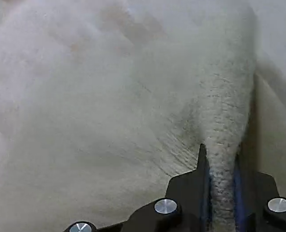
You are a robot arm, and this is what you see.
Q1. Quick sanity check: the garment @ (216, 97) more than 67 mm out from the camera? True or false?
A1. true

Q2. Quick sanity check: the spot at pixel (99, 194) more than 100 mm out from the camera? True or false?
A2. true

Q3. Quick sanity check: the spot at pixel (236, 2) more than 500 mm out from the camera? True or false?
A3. false

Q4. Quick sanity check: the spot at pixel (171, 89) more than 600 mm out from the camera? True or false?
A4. false

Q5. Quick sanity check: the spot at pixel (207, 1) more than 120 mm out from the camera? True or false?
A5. true

